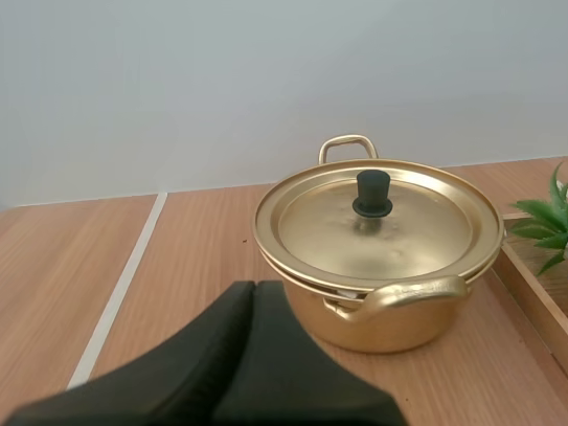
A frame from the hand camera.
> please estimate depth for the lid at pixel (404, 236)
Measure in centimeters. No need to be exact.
26cm
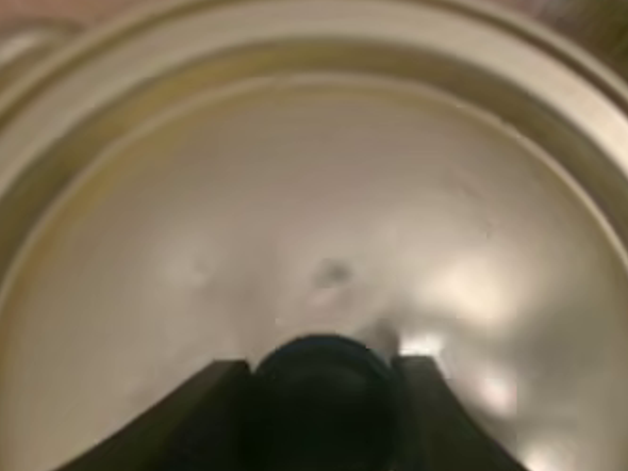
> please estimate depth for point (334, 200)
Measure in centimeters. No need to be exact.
16cm
